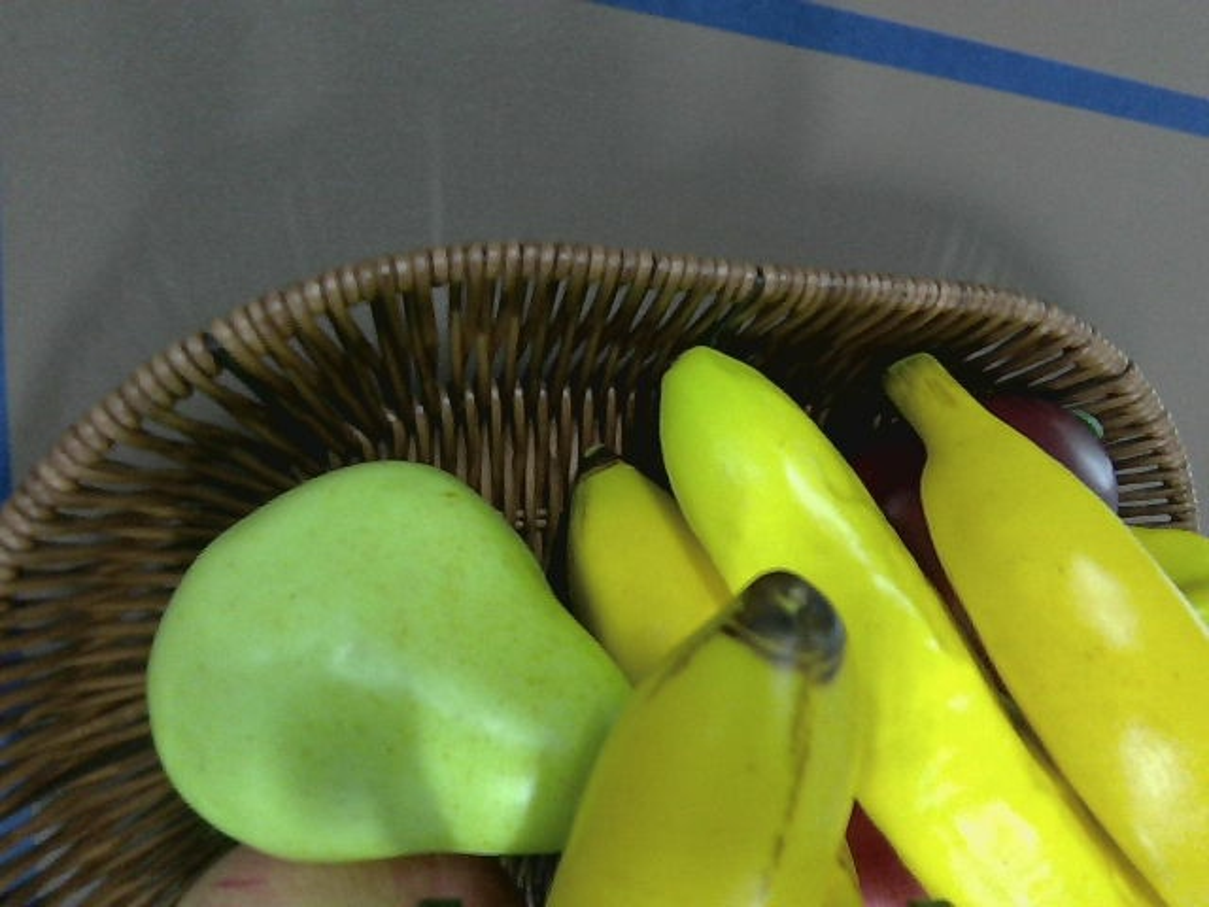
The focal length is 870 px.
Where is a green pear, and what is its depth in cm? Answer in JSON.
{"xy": [374, 684], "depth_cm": 14.3}
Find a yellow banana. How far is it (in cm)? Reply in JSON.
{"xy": [1098, 647], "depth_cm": 14.4}
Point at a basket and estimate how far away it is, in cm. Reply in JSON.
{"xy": [488, 359], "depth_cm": 18.8}
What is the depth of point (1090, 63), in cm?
23.5
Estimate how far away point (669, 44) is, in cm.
19.8
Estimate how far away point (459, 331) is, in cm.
17.6
